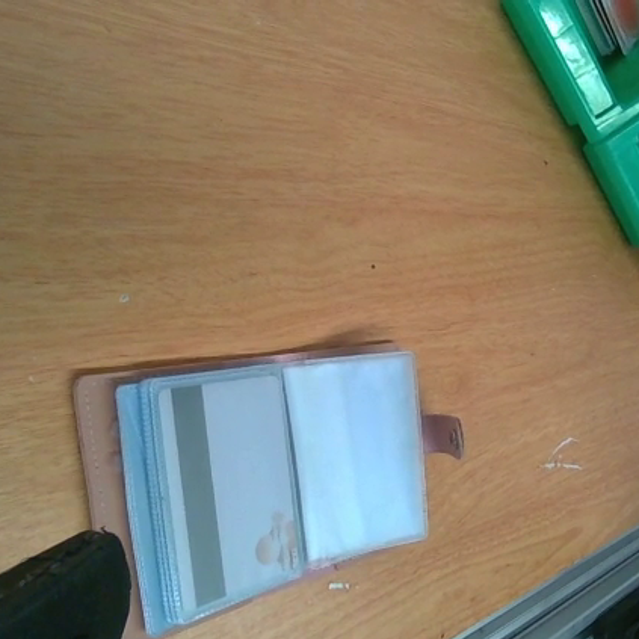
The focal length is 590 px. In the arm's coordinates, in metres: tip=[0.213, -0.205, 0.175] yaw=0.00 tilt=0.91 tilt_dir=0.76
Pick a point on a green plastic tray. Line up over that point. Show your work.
Green plastic tray: at (600, 94)
Spot straight below the gripper: (101, 488)
Offset right in the picture ≈ 0.283 m
Offset up in the picture ≈ 0.249 m
Picture right, in the arm's axes = (cos(yaw), sin(yaw)) = (cos(0.00), sin(0.00)) = (1.000, 0.000)
Picture up, in the arm's axes = (-sin(yaw), cos(yaw)) = (0.000, 1.000)
Move = offset right × picture right + offset up × picture up = 0.283 × (1.000, 0.000) + 0.249 × (0.000, 1.000) = (0.283, 0.249) m
Target = tip + move = (0.213, -0.205) + (0.283, 0.249) = (0.496, 0.044) m
Length of the move = √(0.283² + 0.249²) = 0.377 m
Lined up already (within 0.02 m)? 0.377 ≥ 0.02, so no
